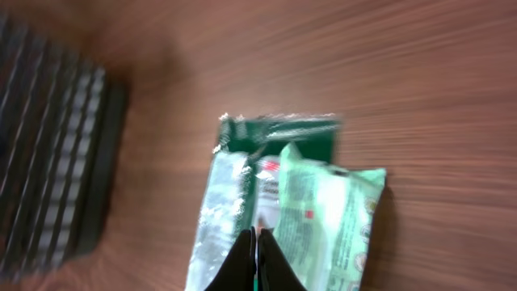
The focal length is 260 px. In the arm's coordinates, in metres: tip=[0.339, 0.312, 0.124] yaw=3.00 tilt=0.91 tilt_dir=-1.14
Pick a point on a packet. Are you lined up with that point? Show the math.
Packet: at (254, 138)
Where the gripper would land if it went straight down: (342, 233)
Offset right in the image ~ -0.094 m
Offset up in the image ~ 0.092 m
Image right, in the arm's axes = (cos(yaw), sin(yaw)) = (cos(3.00), sin(3.00)) = (-0.990, 0.141)
Image up, in the arm's axes = (-sin(yaw), cos(yaw)) = (-0.141, -0.990)
Move = offset right * image right + offset up * image up = -0.094 * (-0.990, 0.141) + 0.092 * (-0.141, -0.990) = (0.080, -0.104) m
Target = tip + move = (0.339, 0.312) + (0.080, -0.104) = (0.419, 0.208) m
Distance to move = sqrt(0.080**2 + (-0.104)**2) = 0.131 m
Lined up (within 0.02 m)? 0.131 >= 0.02, so no
